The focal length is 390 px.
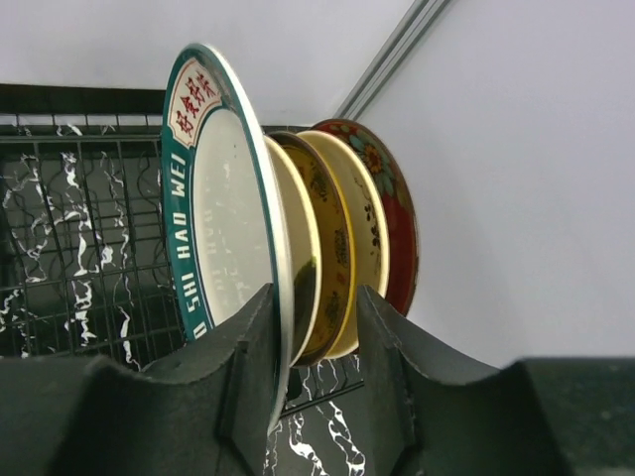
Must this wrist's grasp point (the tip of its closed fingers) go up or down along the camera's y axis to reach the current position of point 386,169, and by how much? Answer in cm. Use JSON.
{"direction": "up", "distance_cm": 6.0}

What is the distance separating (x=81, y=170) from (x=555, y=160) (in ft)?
1.661

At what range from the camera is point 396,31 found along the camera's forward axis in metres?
0.504

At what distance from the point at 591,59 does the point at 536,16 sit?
2.86 inches

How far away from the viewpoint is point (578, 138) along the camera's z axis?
0.356 m

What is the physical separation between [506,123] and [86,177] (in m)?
0.502

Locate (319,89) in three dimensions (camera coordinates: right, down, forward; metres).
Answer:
(-0.002, -0.230, 0.583)

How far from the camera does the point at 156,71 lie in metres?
0.460

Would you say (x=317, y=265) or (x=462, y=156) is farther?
(x=462, y=156)

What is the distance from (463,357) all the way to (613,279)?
359 mm

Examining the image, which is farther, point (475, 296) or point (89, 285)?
point (475, 296)

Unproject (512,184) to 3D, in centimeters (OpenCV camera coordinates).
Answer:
(20.8, -6.3, 42.1)

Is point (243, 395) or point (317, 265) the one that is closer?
point (243, 395)

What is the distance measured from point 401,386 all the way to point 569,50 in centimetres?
40.7

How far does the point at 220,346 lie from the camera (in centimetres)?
8.6

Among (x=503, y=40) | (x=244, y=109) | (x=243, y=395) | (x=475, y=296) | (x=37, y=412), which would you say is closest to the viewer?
(x=37, y=412)

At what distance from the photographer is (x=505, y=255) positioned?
0.441 meters

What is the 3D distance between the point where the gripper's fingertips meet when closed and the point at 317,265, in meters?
0.036

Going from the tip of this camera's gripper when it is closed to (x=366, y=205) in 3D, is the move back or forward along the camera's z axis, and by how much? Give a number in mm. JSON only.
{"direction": "forward", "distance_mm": 59}

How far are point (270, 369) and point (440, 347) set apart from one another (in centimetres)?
5.8

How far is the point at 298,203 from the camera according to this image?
7.40 inches

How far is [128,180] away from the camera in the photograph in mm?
505

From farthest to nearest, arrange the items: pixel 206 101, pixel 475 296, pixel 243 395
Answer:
pixel 475 296 → pixel 206 101 → pixel 243 395

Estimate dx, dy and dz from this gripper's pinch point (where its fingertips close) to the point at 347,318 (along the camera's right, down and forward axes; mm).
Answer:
(16, 22, 59)

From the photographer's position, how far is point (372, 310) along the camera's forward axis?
112 millimetres

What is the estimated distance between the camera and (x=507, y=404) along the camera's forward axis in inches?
1.48

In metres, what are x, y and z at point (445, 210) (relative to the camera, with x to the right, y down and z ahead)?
(0.162, -0.041, 0.507)
